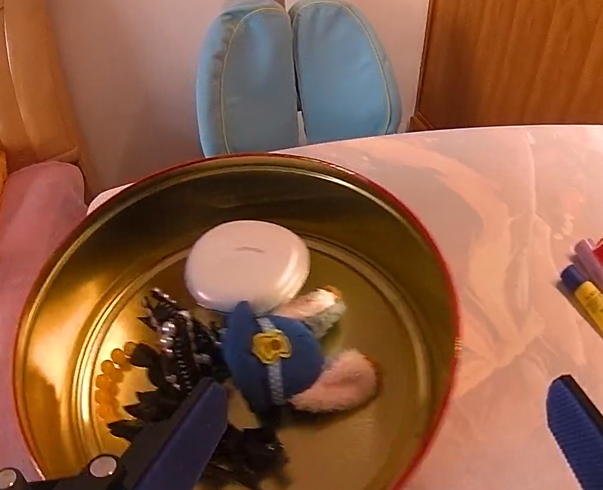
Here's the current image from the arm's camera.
Tell me: point (146,458) or point (278,26), which is nearer the camera?
a) point (146,458)
b) point (278,26)
=> a
Tell me: point (335,44) or point (53,401), which is nearer the camera?
a) point (335,44)
b) point (53,401)
=> b
Tell me: point (468,38) or point (472,335), which is nearer the camera?
a) point (468,38)
b) point (472,335)
=> b
How far does the camera sit from point (570,219)?
a) 1179 millimetres
b) 347 millimetres
c) 2171 millimetres
d) 640 millimetres
=> b
